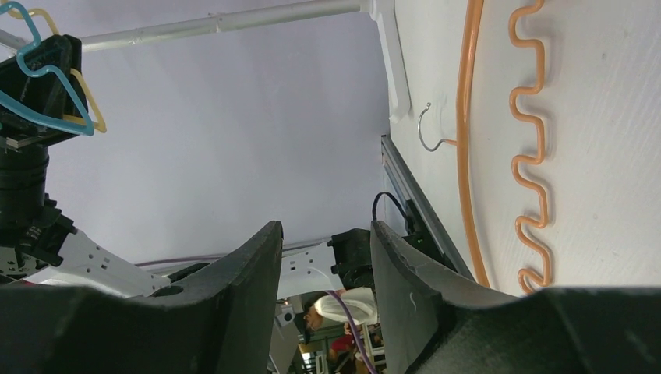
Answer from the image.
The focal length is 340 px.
Query: In this wrist-cam shot, is the metal hook @ (453, 143) on the left or the right side of the fingers?
a) right b) left
Result: a) right
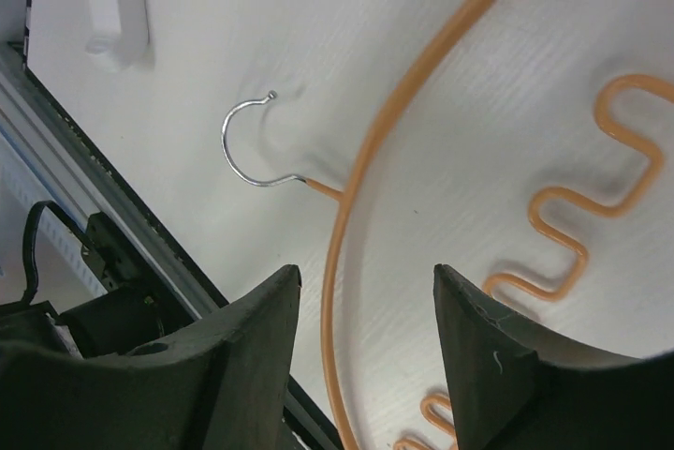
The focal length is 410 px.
Query: In this wrist-cam shot, is the metal hook @ (243, 105) on the left or the right side of the fingers?
a) left b) right
Result: a) left
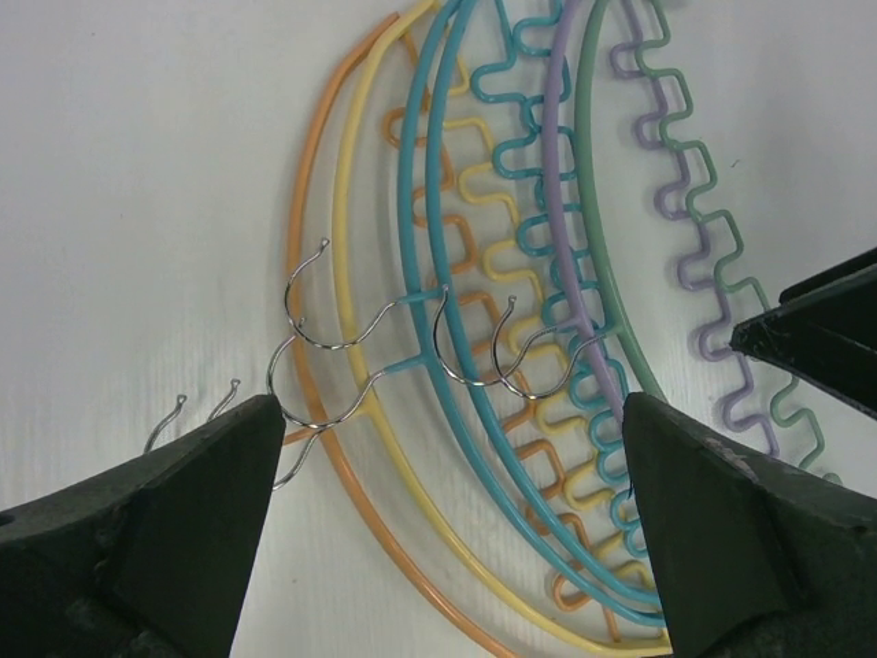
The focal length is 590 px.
Query: In this wrist-cam shot, is the metal hook @ (298, 322) on the left or the right side of the fingers?
a) right b) left
Result: b) left
